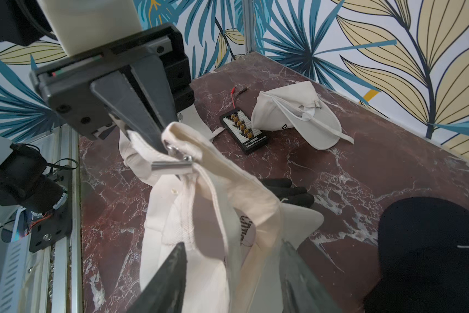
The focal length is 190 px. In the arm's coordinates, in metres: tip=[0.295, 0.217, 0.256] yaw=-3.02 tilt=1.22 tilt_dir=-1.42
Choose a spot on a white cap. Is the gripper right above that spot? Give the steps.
White cap: pixel (297, 117)
Spot straight below the gripper: (246, 304)
Gap right in the picture ≈ 0.128 m
Gap up in the picture ≈ 0.296 m
Picture right, in the arm's axes = (cos(yaw), sin(yaw)) = (cos(-3.02), sin(-3.02)) = (-0.993, -0.121)
Picture up, in the arm's axes = (-sin(yaw), cos(yaw)) = (0.121, -0.993)
Move = gap right × picture right + gap up × picture up = 0.128 × (-0.993, -0.121) + 0.296 × (0.121, -0.993) = (-0.091, -0.309) m
Target = tip + move = (0.295, 0.217) + (-0.091, -0.309) = (0.204, -0.092) m
Length of the move = √((-0.091)² + (-0.309)²) = 0.322 m
Lined up (within 0.02 m)? 0.322 ≥ 0.02, so no
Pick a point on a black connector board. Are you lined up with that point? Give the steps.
Black connector board: pixel (244, 132)
Spot straight below the gripper: (246, 304)
Gap right in the picture ≈ 0.011 m
Gap up in the picture ≈ 0.315 m
Picture right, in the arm's axes = (cos(yaw), sin(yaw)) = (cos(-3.02), sin(-3.02)) = (-0.993, -0.121)
Picture up, in the arm's axes = (-sin(yaw), cos(yaw)) = (0.121, -0.993)
Move = gap right × picture right + gap up × picture up = 0.011 × (-0.993, -0.121) + 0.315 × (0.121, -0.993) = (0.027, -0.314) m
Target = tip + move = (0.295, 0.217) + (0.027, -0.314) = (0.322, -0.097) m
Length of the move = √(0.027² + (-0.314)²) = 0.315 m
Lined up (within 0.02 m)? 0.315 ≥ 0.02, so no
